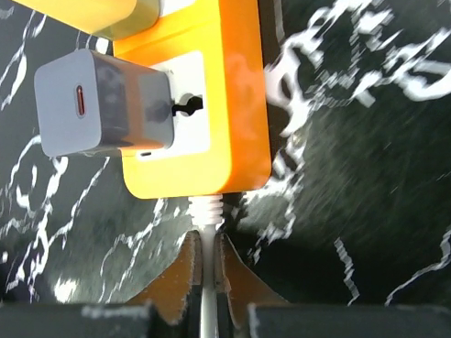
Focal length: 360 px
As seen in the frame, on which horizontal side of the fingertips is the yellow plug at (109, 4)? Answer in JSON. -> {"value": "left"}
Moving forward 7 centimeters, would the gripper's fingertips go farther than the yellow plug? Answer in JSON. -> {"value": true}
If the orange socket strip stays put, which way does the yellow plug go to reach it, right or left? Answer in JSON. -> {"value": "right"}
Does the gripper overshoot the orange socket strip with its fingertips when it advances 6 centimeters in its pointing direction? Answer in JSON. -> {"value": true}
